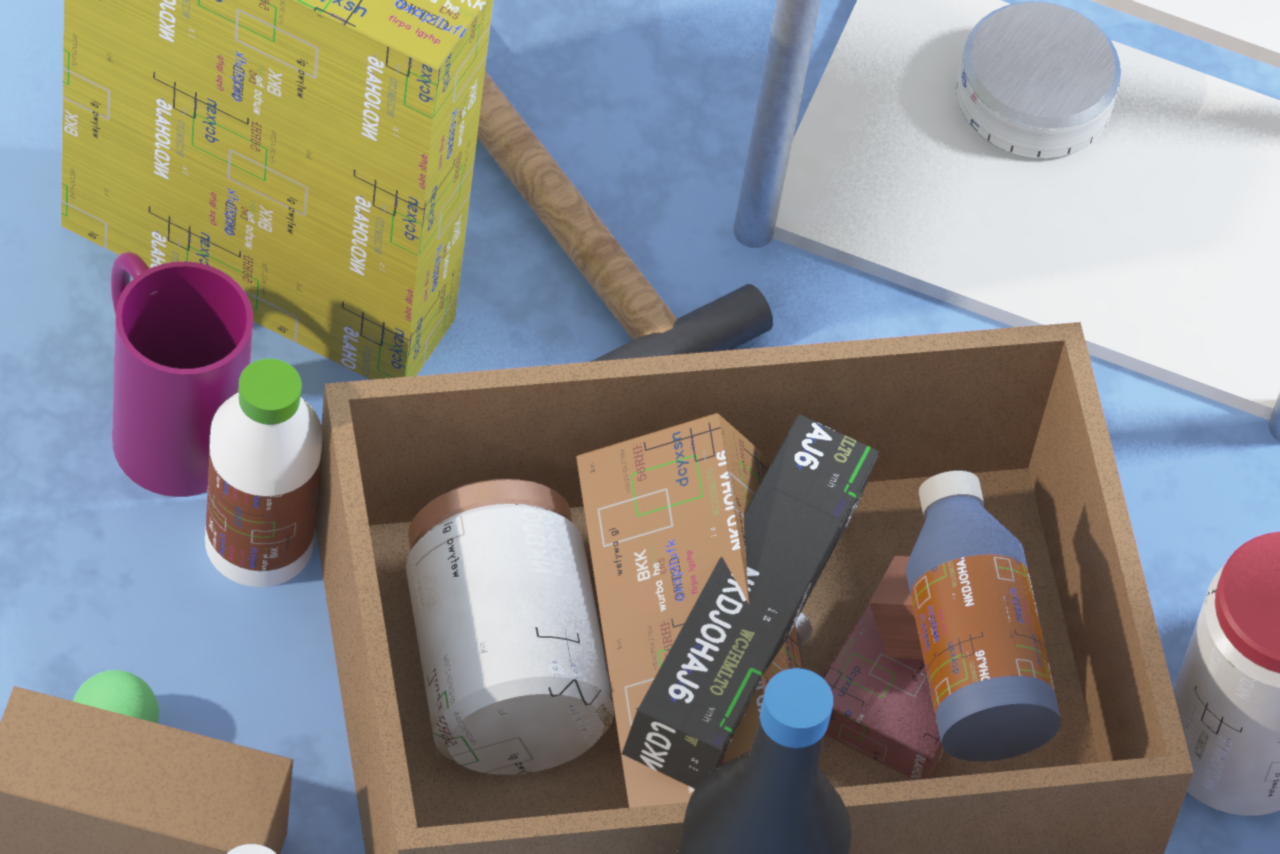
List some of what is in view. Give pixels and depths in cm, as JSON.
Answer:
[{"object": "can", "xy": [1038, 79], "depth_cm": 285.8}, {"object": "bottle", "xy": [263, 478], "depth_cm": 260.9}]

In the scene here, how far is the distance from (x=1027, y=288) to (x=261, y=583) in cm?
44.2

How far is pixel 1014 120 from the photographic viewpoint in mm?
2846

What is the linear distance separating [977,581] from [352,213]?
0.363m

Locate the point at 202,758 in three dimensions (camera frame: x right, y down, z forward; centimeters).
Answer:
(-20.7, 15.7, 254.9)

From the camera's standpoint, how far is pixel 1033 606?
258.1cm

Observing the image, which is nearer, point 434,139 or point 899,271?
point 434,139

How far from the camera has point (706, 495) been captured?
2.609m

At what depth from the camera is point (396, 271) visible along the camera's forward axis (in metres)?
2.678

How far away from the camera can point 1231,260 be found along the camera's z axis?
2848mm

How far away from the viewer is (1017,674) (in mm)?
2546

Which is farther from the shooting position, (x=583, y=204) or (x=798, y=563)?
(x=583, y=204)

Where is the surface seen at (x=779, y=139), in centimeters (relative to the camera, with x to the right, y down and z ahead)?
(7.1, -14.7, 275.6)

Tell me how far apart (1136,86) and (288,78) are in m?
0.536

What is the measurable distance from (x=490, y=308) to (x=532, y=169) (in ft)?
0.261

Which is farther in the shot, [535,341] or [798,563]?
[535,341]

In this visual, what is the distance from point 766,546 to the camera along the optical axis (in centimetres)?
260.3

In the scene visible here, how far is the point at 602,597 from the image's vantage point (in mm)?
2612
